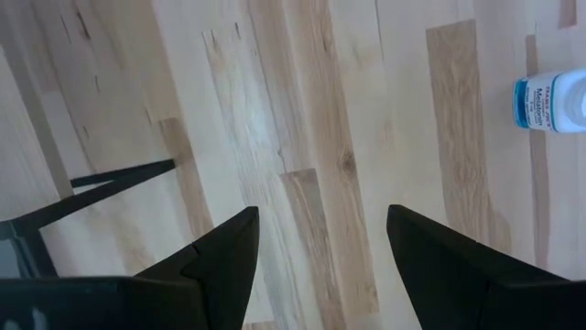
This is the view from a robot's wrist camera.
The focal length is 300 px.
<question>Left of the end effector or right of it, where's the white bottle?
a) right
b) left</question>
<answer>a</answer>
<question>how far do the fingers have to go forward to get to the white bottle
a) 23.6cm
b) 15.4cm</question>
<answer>b</answer>
